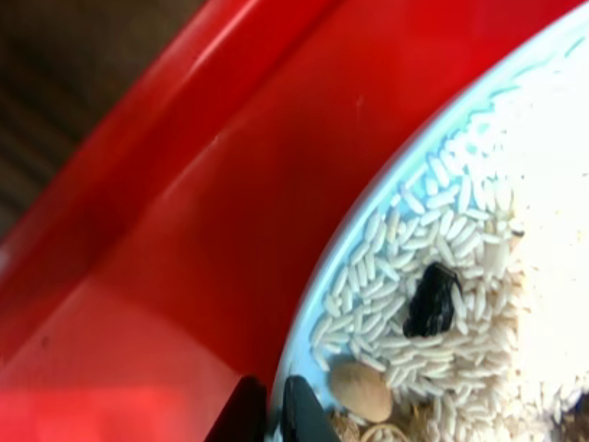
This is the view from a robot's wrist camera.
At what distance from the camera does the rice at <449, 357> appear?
around 9.5 centimetres
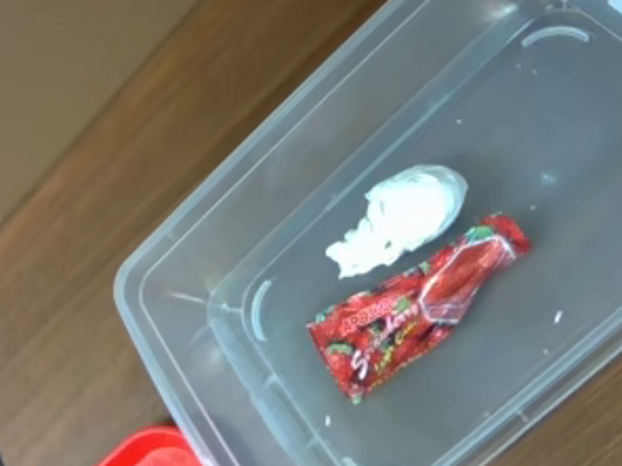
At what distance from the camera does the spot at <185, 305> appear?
around 42.6 centimetres
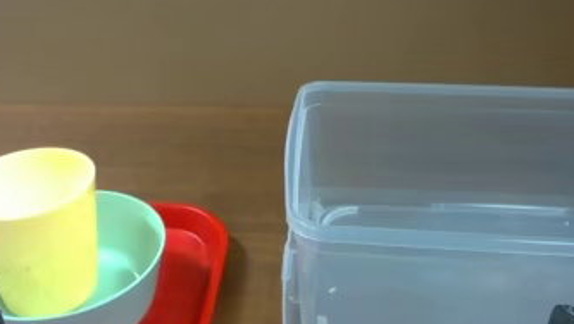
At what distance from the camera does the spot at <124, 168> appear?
around 50.5 centimetres
